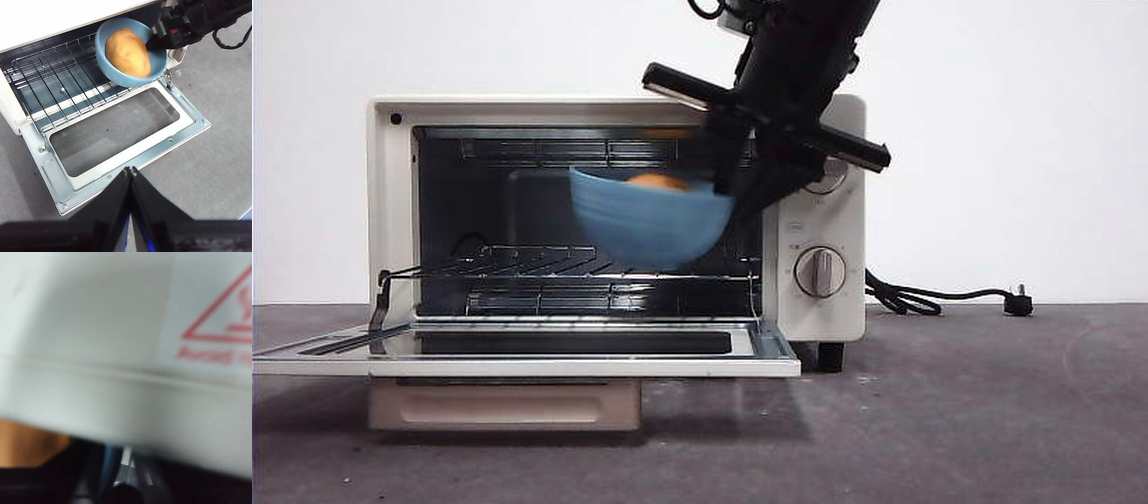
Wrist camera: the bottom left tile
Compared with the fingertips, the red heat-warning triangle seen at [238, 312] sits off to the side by 4.7 cm right.
